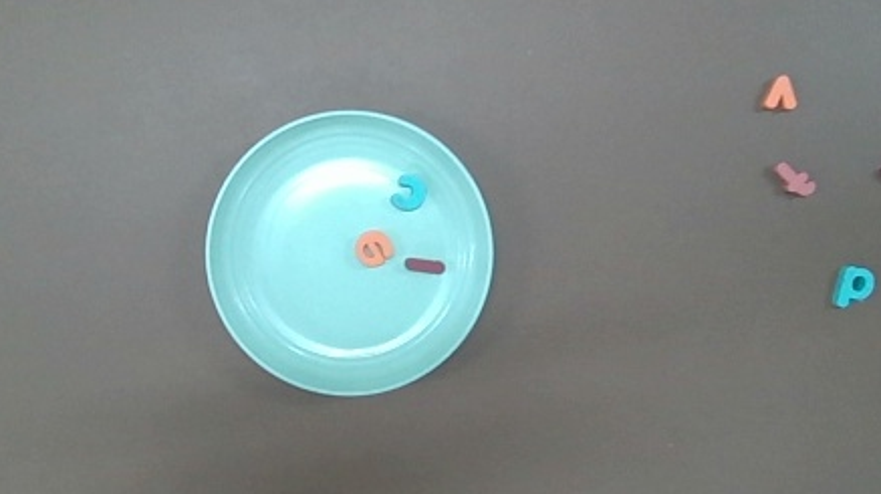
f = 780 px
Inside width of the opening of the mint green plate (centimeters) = 18 cm
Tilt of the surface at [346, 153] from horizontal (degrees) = 19 deg
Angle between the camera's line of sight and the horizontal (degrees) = 81 deg
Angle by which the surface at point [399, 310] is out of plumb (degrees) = 88 deg
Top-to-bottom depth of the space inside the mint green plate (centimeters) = 2 cm
